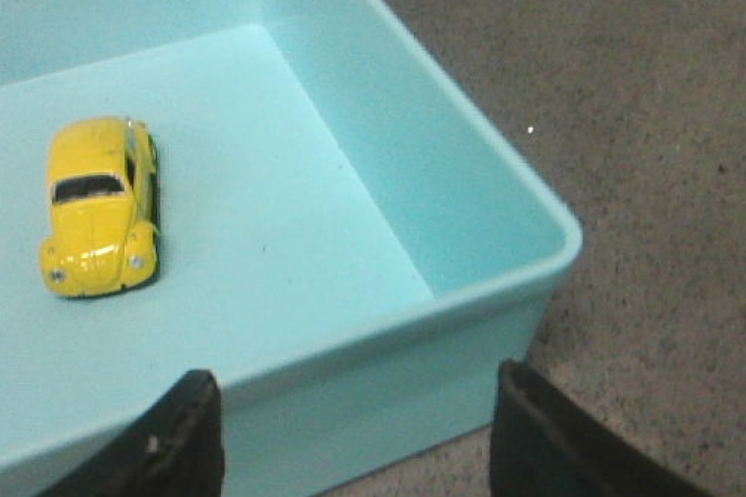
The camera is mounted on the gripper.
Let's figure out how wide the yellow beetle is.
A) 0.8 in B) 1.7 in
B)
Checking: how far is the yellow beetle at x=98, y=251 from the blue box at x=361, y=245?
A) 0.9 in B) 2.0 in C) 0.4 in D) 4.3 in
D)
